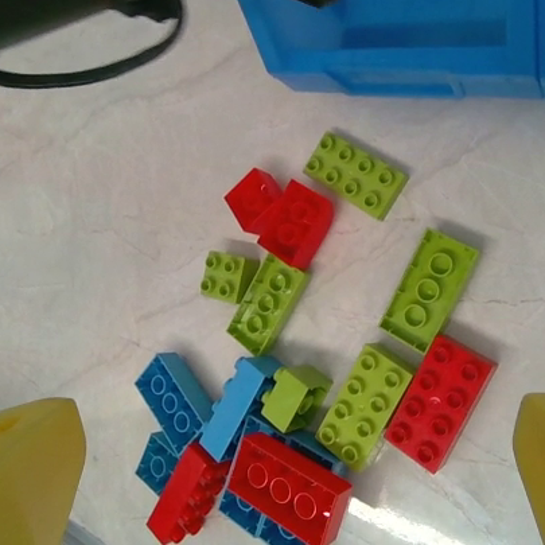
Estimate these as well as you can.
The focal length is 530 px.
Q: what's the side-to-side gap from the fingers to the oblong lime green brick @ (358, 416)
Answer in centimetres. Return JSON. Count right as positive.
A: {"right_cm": 3.7}
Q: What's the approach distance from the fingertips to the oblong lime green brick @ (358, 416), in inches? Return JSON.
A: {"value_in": 5.8}
